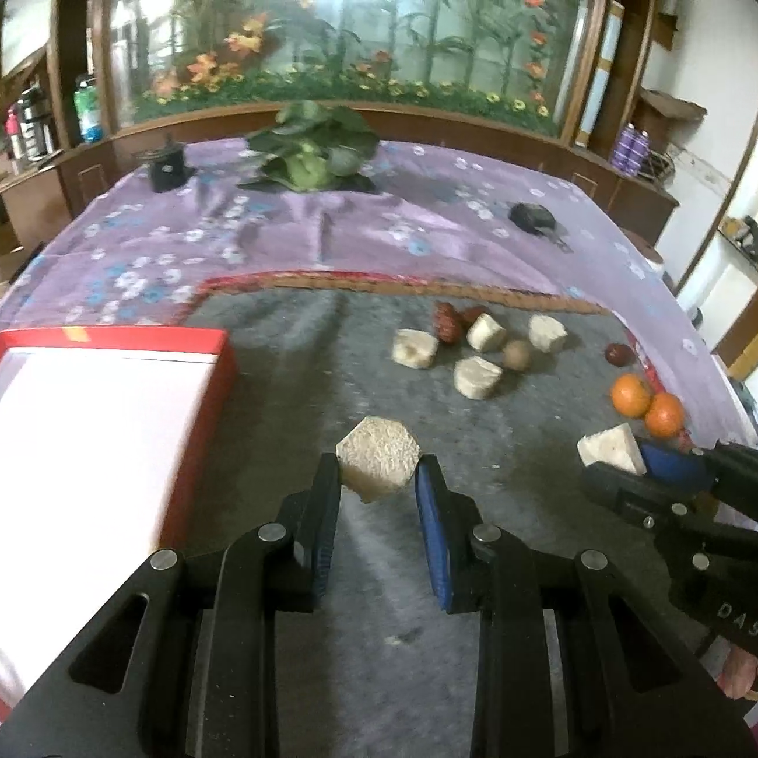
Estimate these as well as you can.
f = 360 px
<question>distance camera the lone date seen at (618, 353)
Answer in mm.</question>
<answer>approx. 244 mm</answer>
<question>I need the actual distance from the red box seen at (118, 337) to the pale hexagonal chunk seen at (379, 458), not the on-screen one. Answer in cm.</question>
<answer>approx. 19.9 cm</answer>
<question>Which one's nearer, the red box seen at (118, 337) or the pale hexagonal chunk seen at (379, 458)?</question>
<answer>the pale hexagonal chunk</answer>
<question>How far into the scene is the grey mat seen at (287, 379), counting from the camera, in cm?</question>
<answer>approx. 21.1 cm</answer>
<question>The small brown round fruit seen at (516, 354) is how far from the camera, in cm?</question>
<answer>approx. 22.4 cm</answer>
